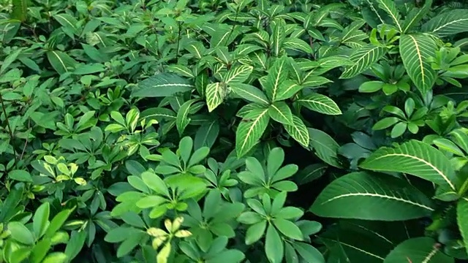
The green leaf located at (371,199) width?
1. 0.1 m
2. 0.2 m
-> 1
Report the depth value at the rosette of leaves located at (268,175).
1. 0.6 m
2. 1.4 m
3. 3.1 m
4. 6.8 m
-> 2
